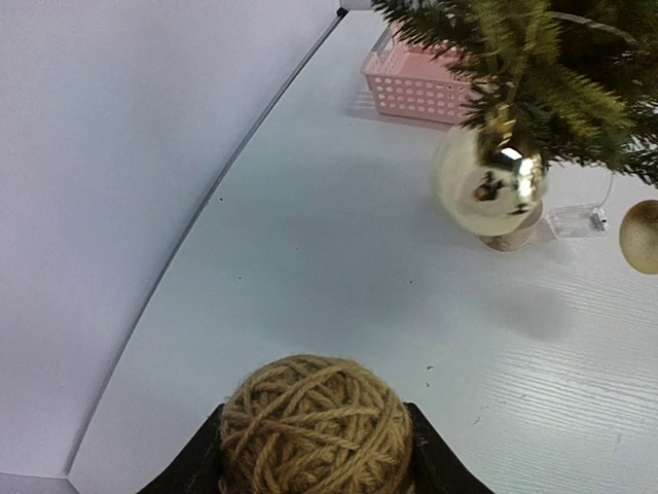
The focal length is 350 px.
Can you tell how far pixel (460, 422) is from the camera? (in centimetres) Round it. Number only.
28
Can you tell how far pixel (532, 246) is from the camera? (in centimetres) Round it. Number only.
35
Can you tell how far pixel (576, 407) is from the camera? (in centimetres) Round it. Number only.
25
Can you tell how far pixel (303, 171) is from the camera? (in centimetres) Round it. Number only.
49
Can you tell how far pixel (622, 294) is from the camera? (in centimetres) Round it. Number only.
29
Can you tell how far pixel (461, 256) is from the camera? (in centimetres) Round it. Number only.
37
